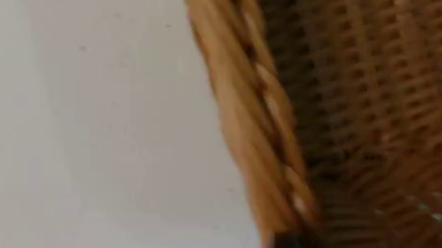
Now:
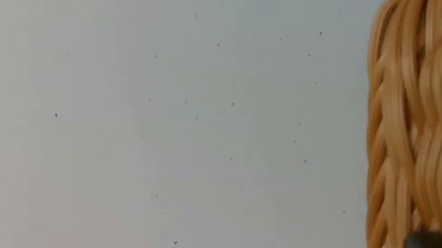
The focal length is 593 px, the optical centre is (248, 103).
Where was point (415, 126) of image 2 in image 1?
moved
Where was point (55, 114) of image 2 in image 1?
out of view
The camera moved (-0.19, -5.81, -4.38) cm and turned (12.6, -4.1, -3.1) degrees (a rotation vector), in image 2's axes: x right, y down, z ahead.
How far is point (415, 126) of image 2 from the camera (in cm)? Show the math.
Same point in image 1: it moved, so can't triangulate
Depth: about 10.6 cm
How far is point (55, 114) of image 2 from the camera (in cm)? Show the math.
Same point in image 1: out of view, so can't triangulate
Depth: about 22.1 cm
